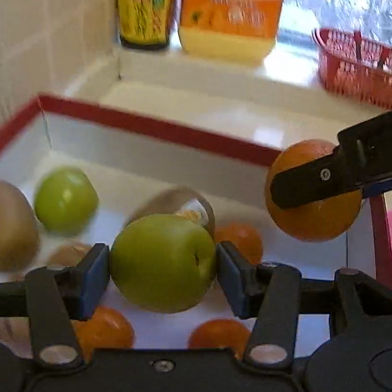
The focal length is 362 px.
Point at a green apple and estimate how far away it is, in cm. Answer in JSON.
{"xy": [161, 263], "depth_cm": 12.9}
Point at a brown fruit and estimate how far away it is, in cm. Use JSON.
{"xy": [171, 203], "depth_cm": 24.5}
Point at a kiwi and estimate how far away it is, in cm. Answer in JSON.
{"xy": [3, 225], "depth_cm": 22.5}
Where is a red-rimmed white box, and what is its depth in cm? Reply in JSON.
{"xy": [152, 123], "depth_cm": 29.1}
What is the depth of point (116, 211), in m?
0.300
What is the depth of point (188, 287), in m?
0.130
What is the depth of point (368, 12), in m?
0.491
